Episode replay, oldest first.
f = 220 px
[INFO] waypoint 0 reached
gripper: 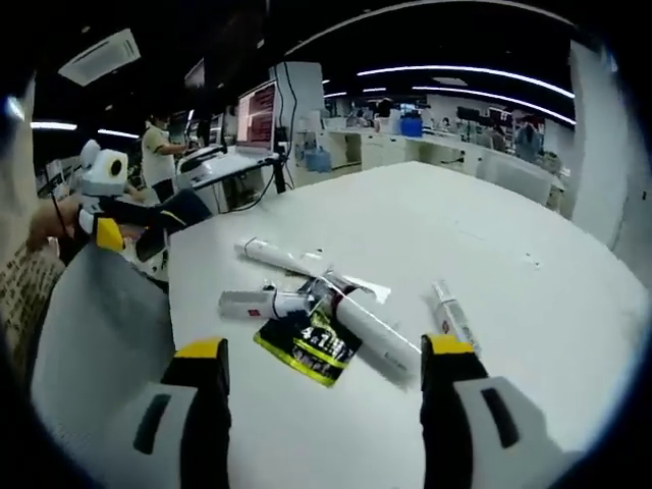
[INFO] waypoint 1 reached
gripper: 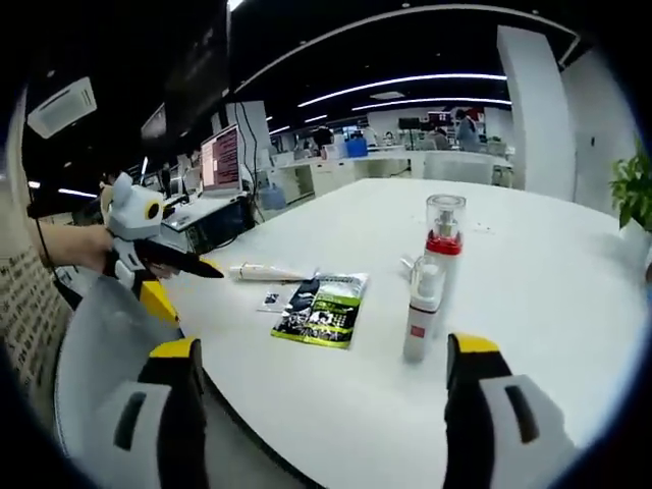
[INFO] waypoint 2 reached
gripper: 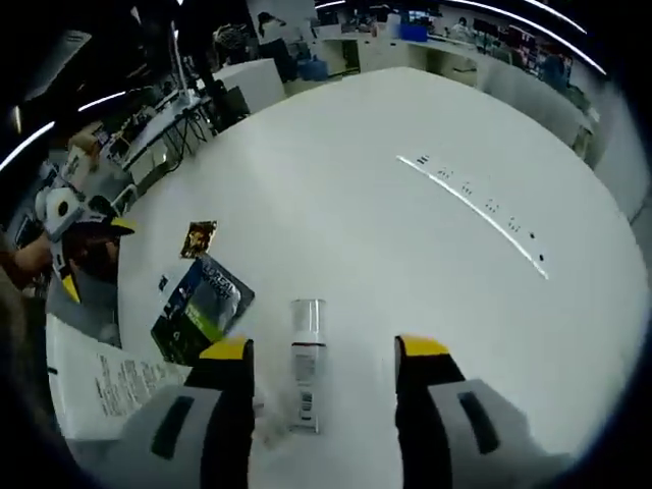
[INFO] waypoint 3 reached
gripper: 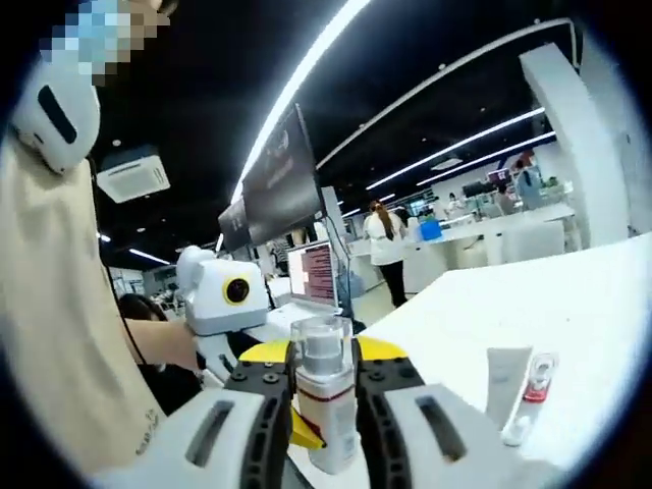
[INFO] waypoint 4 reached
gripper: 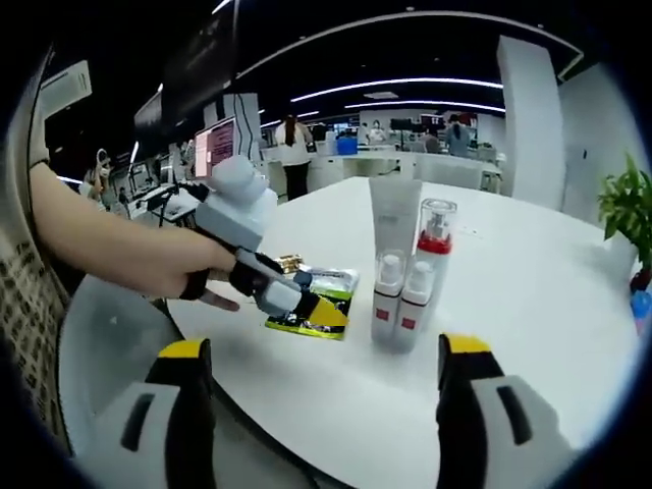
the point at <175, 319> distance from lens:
12 inches
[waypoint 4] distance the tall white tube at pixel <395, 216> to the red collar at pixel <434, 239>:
2 inches
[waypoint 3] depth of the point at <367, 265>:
158 inches
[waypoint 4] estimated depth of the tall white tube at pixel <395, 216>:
9 inches
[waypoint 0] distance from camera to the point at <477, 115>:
120 inches
